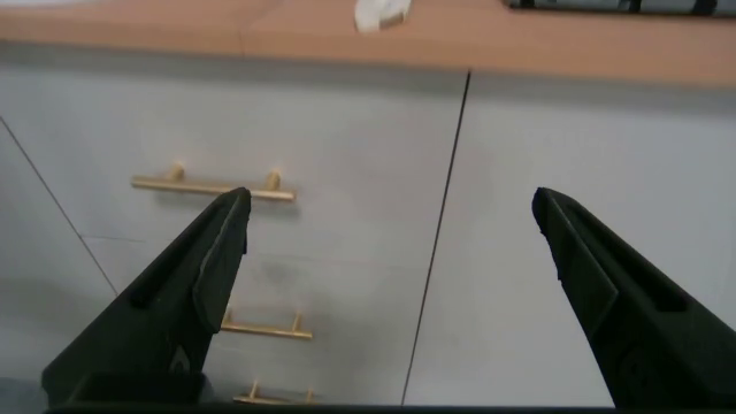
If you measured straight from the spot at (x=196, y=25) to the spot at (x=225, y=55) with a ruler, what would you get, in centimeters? ~3.0cm
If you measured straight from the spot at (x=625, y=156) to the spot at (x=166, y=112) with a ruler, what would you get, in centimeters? ~37.0cm
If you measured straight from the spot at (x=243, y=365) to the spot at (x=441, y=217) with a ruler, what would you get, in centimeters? ~45.5cm
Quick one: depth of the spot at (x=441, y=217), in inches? Roughly 14.2in.
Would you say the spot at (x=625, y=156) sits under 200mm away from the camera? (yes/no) No
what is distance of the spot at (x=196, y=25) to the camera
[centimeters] The camera is 23.9cm from the spot at (x=196, y=25).
